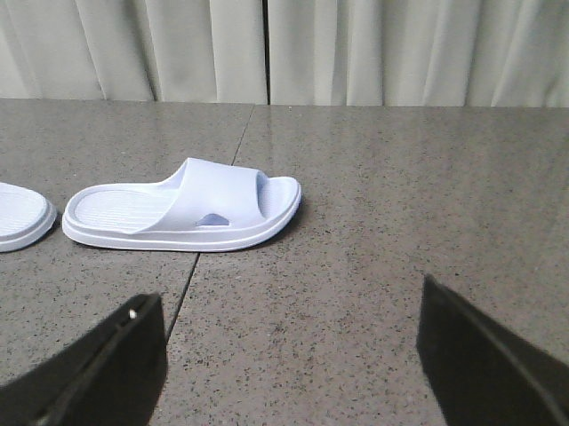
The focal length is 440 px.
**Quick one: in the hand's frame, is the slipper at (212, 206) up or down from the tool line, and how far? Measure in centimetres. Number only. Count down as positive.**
7.8

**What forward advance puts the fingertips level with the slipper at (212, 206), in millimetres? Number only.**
290

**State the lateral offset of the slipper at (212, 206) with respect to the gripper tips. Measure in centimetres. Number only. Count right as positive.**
-7.2

